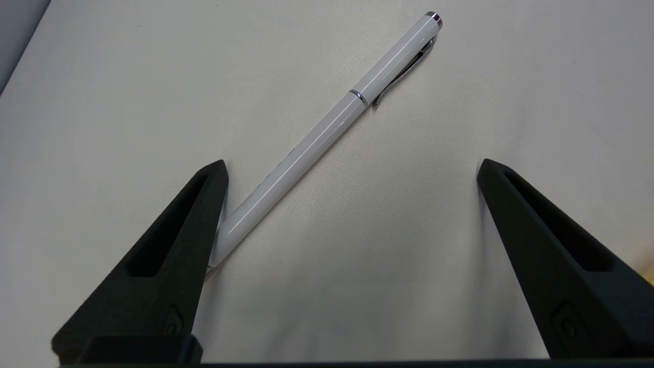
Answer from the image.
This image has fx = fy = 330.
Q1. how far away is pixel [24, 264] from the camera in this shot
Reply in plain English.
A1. About 12.0 centimetres from the camera.

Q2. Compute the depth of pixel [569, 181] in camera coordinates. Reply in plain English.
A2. Close to 12.5 centimetres.

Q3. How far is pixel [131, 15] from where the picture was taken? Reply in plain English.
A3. 13.0 centimetres from the camera.

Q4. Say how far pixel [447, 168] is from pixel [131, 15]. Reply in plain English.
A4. 13.8 centimetres or so.

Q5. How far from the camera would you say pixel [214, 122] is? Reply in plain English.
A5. It's 12.7 centimetres away.

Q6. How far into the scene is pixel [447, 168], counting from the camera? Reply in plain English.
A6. The camera is 12.5 centimetres from pixel [447, 168].

